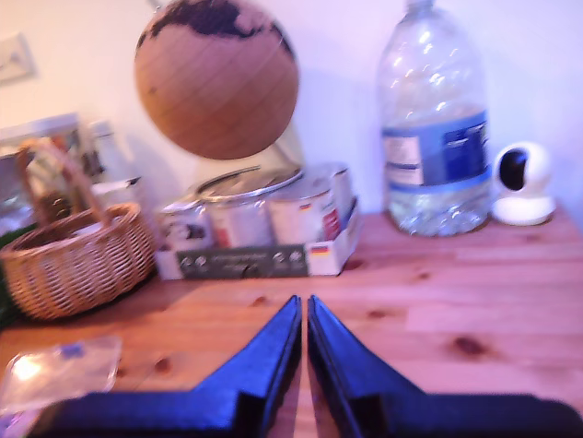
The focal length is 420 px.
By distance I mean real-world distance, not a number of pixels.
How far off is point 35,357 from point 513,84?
0.77 meters

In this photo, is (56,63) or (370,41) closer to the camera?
(370,41)

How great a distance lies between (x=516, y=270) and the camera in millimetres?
502

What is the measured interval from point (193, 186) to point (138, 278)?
7.38 inches

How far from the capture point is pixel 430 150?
58.3cm

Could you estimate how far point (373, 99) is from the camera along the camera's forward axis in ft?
2.33

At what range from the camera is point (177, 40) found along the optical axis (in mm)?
646

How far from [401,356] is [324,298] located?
0.15m

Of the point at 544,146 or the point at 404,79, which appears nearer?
the point at 404,79

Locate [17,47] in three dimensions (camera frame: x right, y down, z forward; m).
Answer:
(-0.567, -0.355, 0.873)

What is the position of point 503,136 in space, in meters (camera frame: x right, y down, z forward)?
(0.331, -0.128, 0.652)

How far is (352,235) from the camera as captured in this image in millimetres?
650

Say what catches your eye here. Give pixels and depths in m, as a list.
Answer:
- tins (263, 219): 0.609 m
- table (457, 310): 0.452 m

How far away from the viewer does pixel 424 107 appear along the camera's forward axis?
575mm

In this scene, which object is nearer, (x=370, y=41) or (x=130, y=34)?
(x=370, y=41)

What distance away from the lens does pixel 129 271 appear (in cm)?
65.6

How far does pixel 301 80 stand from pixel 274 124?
4.39 inches

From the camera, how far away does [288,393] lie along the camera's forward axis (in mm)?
101
